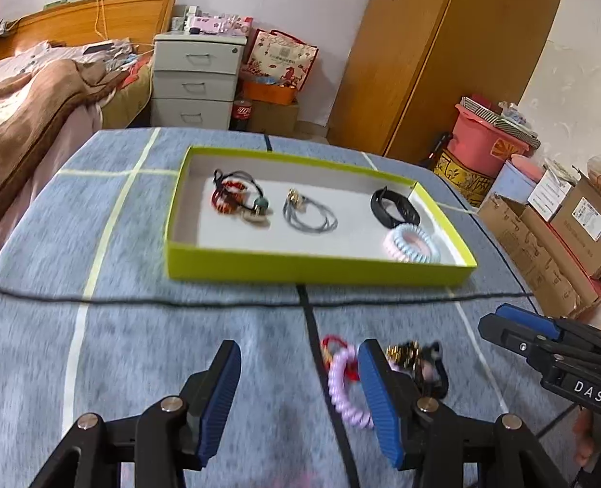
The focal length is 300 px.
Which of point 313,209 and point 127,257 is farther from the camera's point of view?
point 313,209

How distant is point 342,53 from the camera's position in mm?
1508

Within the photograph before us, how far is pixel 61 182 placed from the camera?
0.234 m

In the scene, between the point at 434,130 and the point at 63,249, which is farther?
the point at 434,130

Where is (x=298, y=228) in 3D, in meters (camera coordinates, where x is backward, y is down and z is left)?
(-0.268, -0.014, 0.002)

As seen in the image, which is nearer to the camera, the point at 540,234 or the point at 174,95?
the point at 540,234

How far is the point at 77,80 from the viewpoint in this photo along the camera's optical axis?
0.551m

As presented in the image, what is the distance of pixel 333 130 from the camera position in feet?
5.642

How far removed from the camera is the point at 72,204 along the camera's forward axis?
0.711ft

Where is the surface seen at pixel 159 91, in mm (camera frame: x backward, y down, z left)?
(-1083, -693, 615)

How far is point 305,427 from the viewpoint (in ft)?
0.468

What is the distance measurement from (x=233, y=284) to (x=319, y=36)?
1.750m

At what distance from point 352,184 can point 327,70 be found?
1591 mm

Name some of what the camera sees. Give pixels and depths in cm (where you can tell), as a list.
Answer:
- red-and-black hair tie (233, 195)
- green-rimmed white tray (316, 269): 21.0 cm
- black band (393, 209)
- grey hair tie (310, 218)
- red tie (353, 372)
- pale blue coil (413, 242)

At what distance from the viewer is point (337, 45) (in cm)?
147.2

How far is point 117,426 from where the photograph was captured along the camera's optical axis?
61 millimetres

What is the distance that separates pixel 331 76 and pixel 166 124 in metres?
1.011

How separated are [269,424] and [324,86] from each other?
6.122 feet
